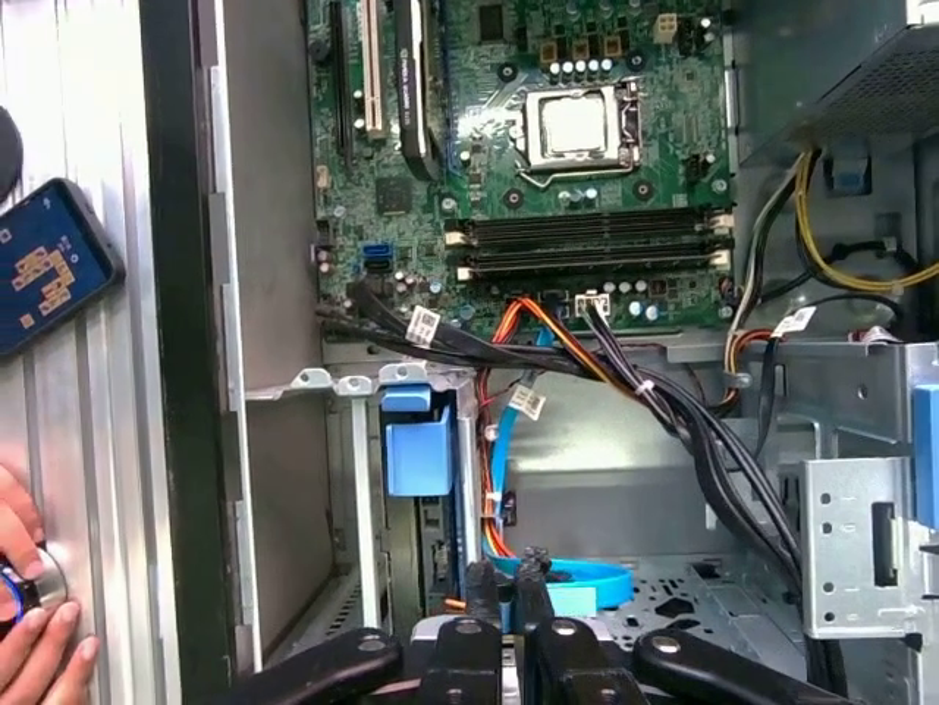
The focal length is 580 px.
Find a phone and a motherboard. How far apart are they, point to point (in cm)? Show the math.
Phone: pixel (60, 263), depth ≈ 37.4 cm
Motherboard: pixel (514, 147), depth ≈ 34.5 cm
Offset across the image ≈ 30.0 cm
Depth offset = 37.4 - 34.5 = 2.9 cm
Total distance = √(offset across the image² + depth offset²) = √(30.0² + 2.9²) = 30.1 cm
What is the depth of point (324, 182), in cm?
35.0
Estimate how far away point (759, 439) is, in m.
0.270
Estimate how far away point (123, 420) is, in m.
0.386
